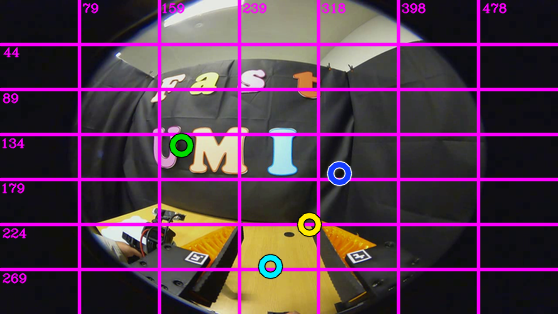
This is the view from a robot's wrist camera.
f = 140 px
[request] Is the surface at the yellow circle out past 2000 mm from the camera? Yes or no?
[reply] no
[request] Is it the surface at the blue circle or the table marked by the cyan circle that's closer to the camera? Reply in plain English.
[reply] That's the table marked by the cyan circle.
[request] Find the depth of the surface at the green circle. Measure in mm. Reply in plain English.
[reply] It's 740 mm away.
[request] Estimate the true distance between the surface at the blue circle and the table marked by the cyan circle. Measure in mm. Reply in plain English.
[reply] Close to 756 mm.
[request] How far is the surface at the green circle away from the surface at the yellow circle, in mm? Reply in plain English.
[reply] Roughly 1015 mm.
